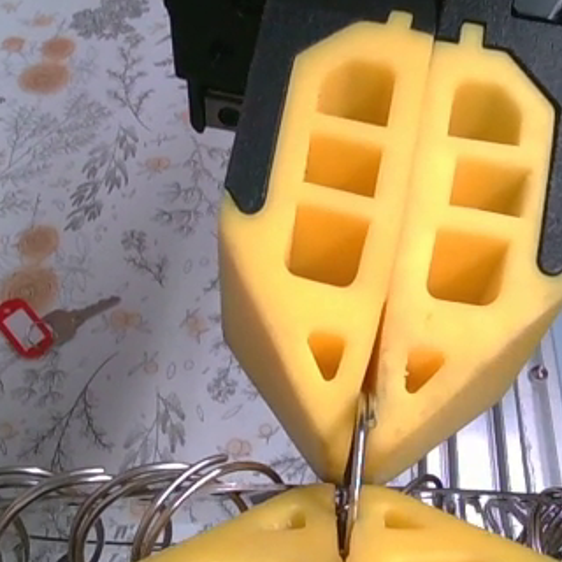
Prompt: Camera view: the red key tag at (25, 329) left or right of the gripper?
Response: Left, judging by the image.

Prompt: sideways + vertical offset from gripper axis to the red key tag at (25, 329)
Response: The gripper should go 19.4 centimetres left and 15.0 centimetres down.

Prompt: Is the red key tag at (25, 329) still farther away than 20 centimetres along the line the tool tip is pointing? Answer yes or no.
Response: Yes

